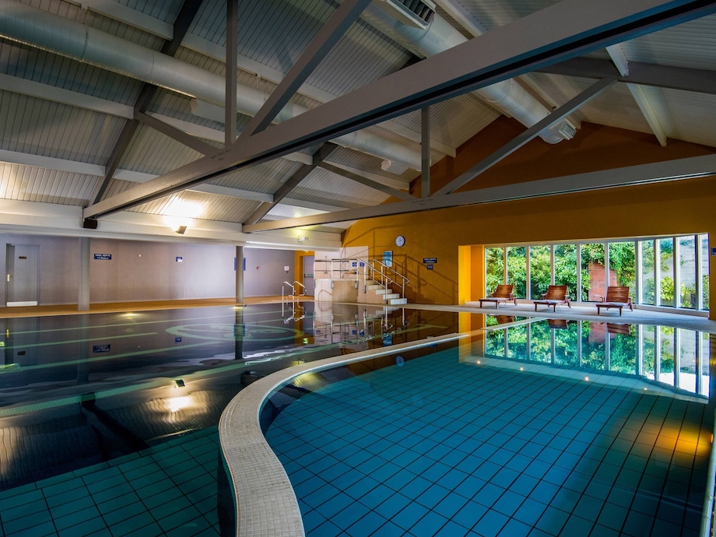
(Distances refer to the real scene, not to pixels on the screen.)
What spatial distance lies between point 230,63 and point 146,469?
449 cm

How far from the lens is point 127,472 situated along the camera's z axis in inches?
102

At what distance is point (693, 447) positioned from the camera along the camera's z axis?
2.94 metres

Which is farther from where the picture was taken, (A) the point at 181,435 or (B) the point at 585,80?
(B) the point at 585,80

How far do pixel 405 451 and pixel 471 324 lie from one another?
6592 millimetres

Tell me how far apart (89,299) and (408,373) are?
1177cm

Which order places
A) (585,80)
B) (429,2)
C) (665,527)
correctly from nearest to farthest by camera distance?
1. (665,527)
2. (429,2)
3. (585,80)

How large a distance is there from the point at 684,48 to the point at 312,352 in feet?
22.2

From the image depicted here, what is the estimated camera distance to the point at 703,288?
436 inches

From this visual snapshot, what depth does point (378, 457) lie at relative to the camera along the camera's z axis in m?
2.82

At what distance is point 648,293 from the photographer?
13045mm

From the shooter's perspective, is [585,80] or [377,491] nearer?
[377,491]

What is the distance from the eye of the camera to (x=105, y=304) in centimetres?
1387

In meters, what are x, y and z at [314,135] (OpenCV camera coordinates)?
(-0.46, -1.43, 4.11)

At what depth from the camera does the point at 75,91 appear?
272 inches

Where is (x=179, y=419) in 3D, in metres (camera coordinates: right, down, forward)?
(-1.58, 1.34, 3.43)

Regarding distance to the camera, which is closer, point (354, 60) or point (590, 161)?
point (354, 60)

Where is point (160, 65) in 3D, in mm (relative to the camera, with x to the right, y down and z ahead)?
(-2929, -3010, 5669)

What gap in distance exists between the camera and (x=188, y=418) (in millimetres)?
3463

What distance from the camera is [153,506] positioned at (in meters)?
2.23

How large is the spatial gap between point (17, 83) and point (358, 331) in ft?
24.2

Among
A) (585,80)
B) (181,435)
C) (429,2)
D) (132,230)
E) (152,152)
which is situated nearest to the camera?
(181,435)

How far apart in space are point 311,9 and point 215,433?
6.98 metres
